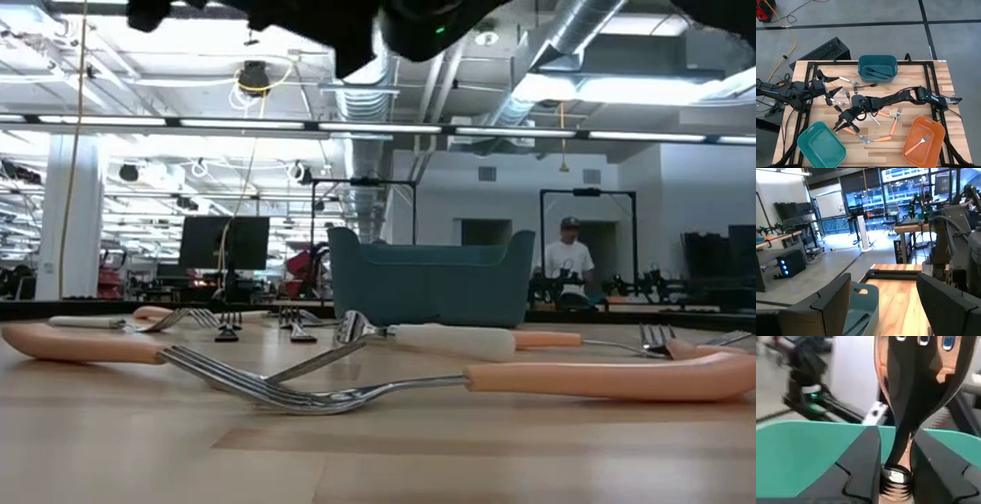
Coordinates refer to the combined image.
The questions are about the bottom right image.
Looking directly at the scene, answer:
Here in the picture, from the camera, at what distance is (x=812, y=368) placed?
1.886ft

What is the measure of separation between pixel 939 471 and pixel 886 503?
0.096ft

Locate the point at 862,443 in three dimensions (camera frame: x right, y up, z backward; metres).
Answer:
(-0.002, -0.007, -0.091)

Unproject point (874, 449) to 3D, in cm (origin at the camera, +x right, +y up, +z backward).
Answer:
(0.2, -0.8, -8.7)

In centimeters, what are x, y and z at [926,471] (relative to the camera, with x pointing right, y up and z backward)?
(1.6, -1.4, -8.1)

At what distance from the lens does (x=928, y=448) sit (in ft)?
0.29

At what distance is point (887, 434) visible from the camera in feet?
1.13

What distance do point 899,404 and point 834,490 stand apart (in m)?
0.04

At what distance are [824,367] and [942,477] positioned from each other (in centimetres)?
55.3

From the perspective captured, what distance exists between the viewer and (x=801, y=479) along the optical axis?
36.2 centimetres

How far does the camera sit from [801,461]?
0.35 metres

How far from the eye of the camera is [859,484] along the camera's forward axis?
6.7cm

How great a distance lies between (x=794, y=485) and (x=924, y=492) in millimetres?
300

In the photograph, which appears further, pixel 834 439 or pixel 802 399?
pixel 802 399

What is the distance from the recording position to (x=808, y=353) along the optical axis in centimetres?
55.7

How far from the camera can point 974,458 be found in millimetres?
342

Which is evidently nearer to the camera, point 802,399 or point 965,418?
point 965,418

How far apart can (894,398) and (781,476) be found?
285 millimetres

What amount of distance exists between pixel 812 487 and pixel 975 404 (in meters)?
0.62

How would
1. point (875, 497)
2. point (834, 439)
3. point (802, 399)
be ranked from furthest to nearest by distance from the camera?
point (802, 399) > point (834, 439) > point (875, 497)

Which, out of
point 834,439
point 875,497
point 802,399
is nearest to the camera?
point 875,497

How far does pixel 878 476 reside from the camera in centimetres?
8.8
